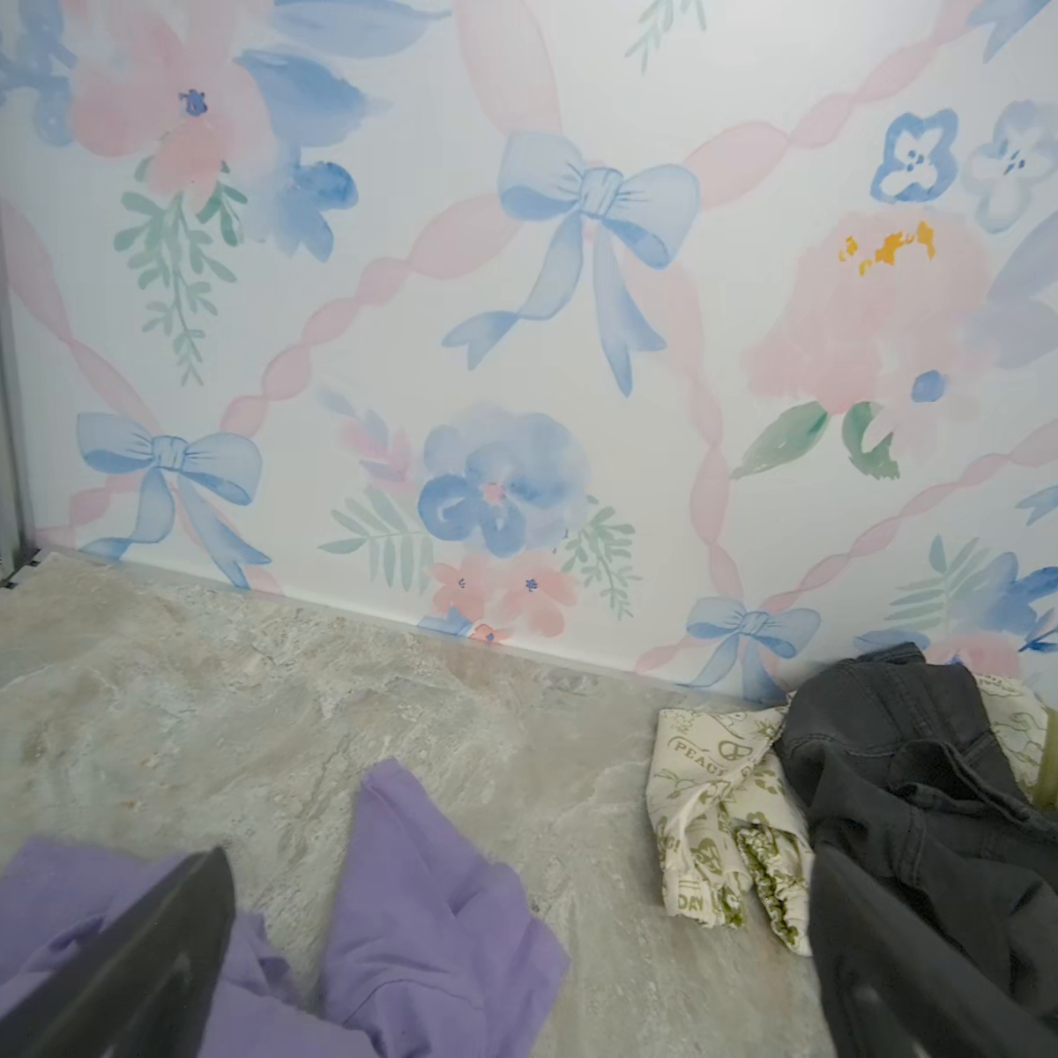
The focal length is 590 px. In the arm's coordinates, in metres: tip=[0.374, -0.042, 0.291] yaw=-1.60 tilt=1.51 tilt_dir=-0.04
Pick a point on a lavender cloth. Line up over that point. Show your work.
Lavender cloth: at (443, 964)
Where the gripper would land: below the picture
Error right in the picture ~ 0.041 m
Error up in the picture ~ 0.120 m
Picture right, in the arm's axes = (cos(yaw), sin(yaw)) = (cos(-1.60), sin(-1.60)) = (-0.029, -1.000)
Picture up, in the arm's axes = (-sin(yaw), cos(yaw)) = (1.000, -0.029)
Move = error right * picture right + error up * picture up = 0.041 * (-0.029, -1.000) + 0.120 * (1.000, -0.029) = (0.119, -0.044) m
New position = tip + move = (0.374, -0.042) + (0.119, -0.044) = (0.493, -0.086) m
Length of the move = sqrt(0.119**2 + (-0.044)**2) = 0.127 m
Lined up to begin with (within 0.02 m)? 0.127 >= 0.02, so no
